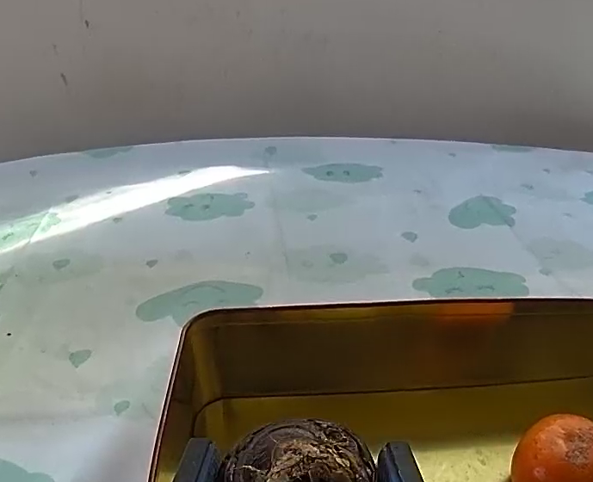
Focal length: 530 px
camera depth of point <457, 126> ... 0.632 m
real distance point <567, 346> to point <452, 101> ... 0.462 m
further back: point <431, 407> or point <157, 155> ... point <157, 155>
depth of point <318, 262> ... 0.327 m
